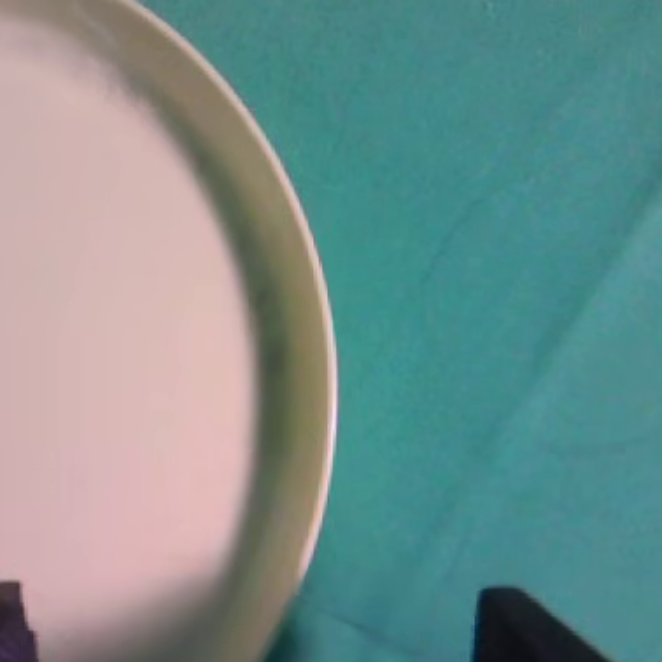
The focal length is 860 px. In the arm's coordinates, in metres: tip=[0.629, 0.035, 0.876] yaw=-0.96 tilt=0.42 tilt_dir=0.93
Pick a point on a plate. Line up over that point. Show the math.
Plate: pixel (13, 337)
Going straight down, the gripper lands at: (282, 501)
Offset right in the image ≈ -0.061 m
Offset up in the image ≈ 0.035 m
Image right, in the arm's axes = (cos(yaw), sin(yaw)) = (cos(-0.96), sin(-0.96)) = (0.574, -0.819)
Image up, in the arm's axes = (-sin(yaw), cos(yaw)) = (0.819, 0.574)
Move = offset right × image right + offset up × image up = -0.061 × (0.574, -0.819) + 0.035 × (0.819, 0.574) = (-0.006, 0.070) m
New position = tip + move = (0.629, 0.035) + (-0.006, 0.070) = (0.623, 0.105) m
Distance to move = √((-0.006)² + 0.070²) = 0.070 m
Lined up before moving (within 0.02 m)? 0.070 ≥ 0.02, so no
